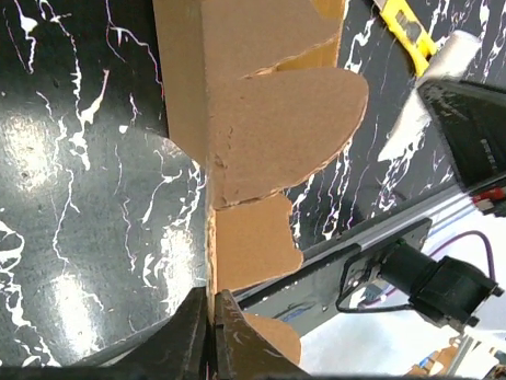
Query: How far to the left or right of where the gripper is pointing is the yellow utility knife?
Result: right: 173 millimetres
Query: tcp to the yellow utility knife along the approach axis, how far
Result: 319 millimetres
